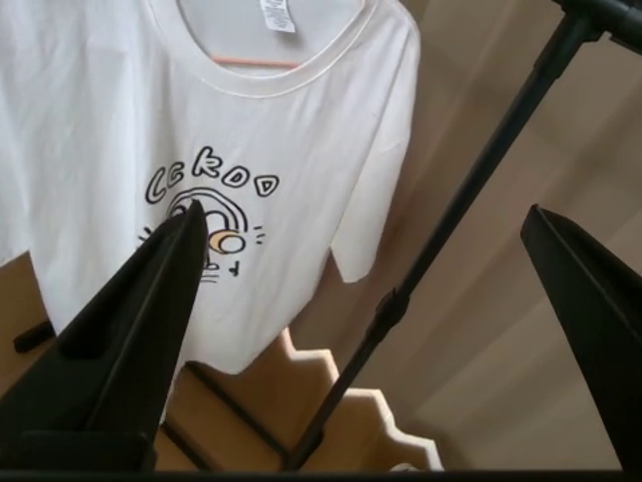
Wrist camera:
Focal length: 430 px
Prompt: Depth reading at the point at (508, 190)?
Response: 0.763 meters.

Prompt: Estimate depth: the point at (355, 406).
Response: 1.243 meters.

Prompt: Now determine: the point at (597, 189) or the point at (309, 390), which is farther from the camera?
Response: The point at (309, 390).

